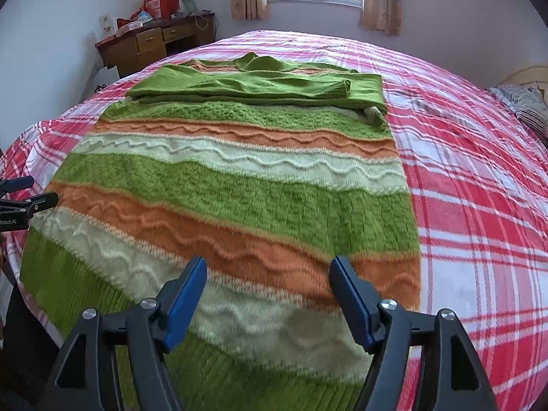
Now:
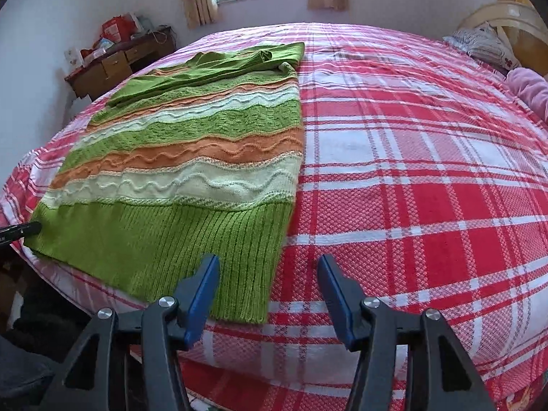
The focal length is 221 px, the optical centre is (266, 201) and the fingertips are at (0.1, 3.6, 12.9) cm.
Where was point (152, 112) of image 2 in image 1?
[187, 134]
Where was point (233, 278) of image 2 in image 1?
out of view
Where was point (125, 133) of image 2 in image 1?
[144, 161]
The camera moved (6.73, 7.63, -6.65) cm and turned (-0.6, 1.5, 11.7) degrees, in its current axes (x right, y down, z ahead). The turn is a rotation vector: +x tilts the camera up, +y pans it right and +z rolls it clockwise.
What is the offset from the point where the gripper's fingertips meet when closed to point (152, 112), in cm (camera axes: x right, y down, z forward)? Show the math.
In image 1: (187, 134)
Lens distortion: too large to triangulate
Estimated depth ≈ 26.4 cm
Right of the camera ≈ -16.2 cm
Down from the camera ≈ -12.6 cm
From the fingertips = (right, down, depth) - fingertips = (-16.2, -12.6, 26.4) - (0.1, 3.6, 12.9) = (-16.3, -16.2, 13.5) cm
Is that point where the fingertips would close? no
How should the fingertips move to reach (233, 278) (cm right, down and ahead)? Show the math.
In image 1: out of view, so can't triangulate
Estimated depth ≈ 11.6 cm
Right of the camera ≈ -1.8 cm
Down from the camera ≈ 4.2 cm
From the fingertips = (right, down, depth) - fingertips = (-1.8, 4.2, 11.6) - (0.1, 3.6, 12.9) = (-1.9, 0.6, -1.3) cm
Is that point where the fingertips would close? yes
